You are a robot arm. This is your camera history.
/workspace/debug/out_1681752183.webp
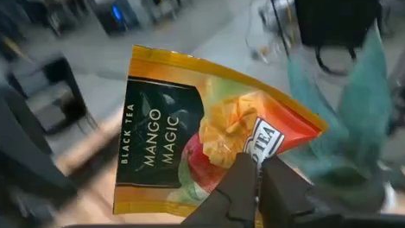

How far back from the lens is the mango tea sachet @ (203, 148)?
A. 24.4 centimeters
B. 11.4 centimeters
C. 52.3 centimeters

B

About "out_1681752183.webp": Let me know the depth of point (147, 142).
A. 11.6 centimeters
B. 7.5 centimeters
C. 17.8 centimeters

A

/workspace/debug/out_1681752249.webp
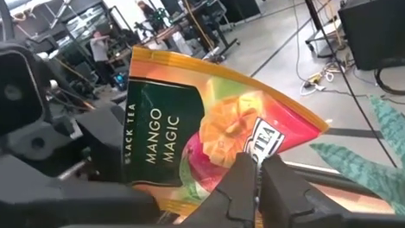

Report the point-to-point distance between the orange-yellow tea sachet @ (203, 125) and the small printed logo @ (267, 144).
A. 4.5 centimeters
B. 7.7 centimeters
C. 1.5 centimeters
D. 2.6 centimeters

D

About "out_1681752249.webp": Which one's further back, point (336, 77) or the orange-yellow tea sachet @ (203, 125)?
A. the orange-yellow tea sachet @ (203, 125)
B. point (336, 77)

B

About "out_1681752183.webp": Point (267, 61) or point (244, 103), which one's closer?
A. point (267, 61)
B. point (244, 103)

B

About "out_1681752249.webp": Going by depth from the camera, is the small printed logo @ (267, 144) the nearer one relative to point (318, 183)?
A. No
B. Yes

B

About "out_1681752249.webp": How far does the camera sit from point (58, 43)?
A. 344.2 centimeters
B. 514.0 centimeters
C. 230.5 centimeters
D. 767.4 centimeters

B

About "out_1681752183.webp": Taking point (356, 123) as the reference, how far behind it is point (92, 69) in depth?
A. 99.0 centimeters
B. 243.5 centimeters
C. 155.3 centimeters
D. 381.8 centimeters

D

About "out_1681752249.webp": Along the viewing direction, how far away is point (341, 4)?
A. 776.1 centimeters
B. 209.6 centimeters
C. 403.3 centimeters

B

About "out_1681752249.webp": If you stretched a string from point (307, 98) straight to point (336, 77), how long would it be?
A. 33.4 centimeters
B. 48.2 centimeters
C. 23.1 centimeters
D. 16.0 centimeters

A

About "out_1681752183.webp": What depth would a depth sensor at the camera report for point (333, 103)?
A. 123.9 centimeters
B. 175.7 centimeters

B

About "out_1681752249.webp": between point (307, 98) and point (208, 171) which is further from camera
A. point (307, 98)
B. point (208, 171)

A

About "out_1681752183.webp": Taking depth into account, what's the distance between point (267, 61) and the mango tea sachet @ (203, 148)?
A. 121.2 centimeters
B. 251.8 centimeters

B

